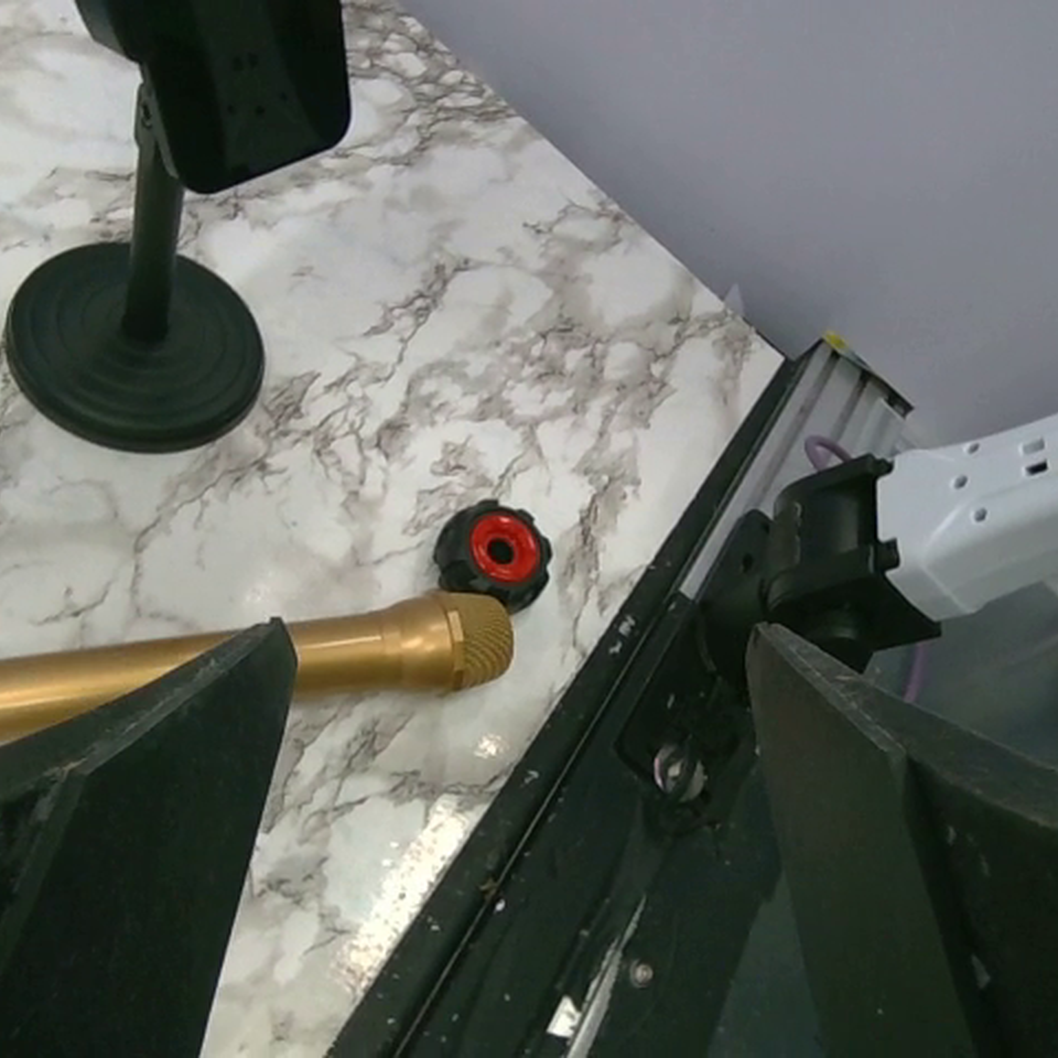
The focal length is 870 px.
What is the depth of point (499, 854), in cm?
39.4
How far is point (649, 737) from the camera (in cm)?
44.9
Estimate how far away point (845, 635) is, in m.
0.379
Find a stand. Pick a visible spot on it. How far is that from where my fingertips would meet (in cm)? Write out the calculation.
Where the fingertips would meet: at (517, 648), depth: about 14.9 cm
Stand: at (135, 351), depth: about 39.7 cm
Forward = object depth - fingertip depth = 39.7 - 14.9 = 24.8 cm
Right of the fingertips: about -18.7 cm
Down from the fingertips: about -10.6 cm
Straight-line distance = sqrt(forward^2 + right^2 + down^2) = sqrt(24.8^2 + (-18.7)^2 + (-10.6)^2) = 32.8 cm
